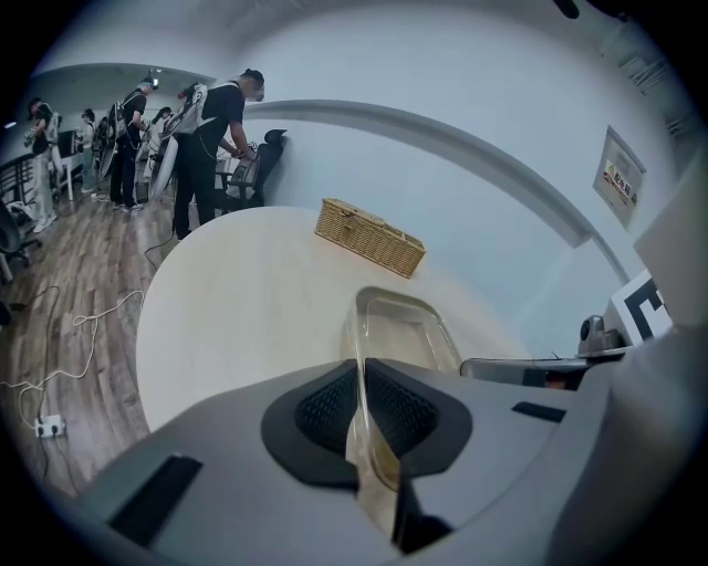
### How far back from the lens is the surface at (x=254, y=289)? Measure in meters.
0.209 meters

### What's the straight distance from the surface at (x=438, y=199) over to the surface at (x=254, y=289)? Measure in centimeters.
114.1 centimeters

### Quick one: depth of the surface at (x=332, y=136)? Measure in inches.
43.0 inches

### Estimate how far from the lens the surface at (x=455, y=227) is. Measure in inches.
37.8 inches

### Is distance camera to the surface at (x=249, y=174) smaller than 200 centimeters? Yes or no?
yes

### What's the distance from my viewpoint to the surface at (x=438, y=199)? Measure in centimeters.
95.1 centimeters

